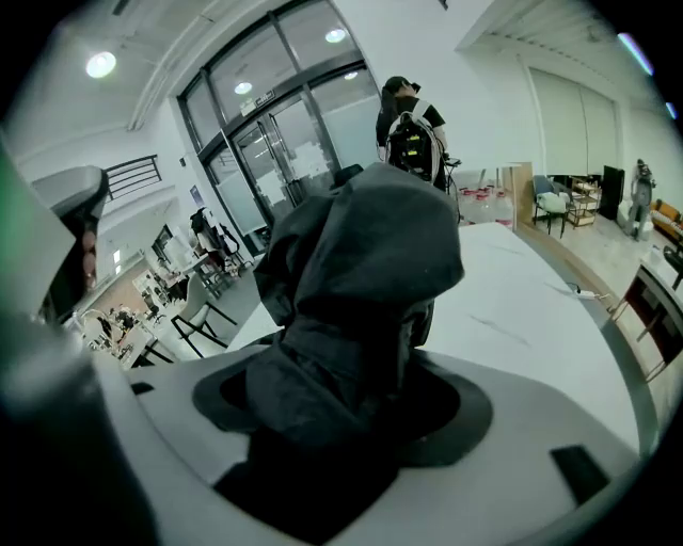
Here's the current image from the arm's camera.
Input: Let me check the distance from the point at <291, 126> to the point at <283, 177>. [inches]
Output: 33.8 inches
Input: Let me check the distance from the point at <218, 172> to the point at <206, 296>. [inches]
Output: 117.8 inches
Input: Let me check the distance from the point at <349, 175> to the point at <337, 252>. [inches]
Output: 77.6 inches
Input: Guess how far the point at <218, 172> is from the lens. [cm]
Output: 262.5 centimeters
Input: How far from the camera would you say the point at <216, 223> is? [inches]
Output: 103.8 inches
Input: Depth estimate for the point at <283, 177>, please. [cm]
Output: 248.3 centimeters
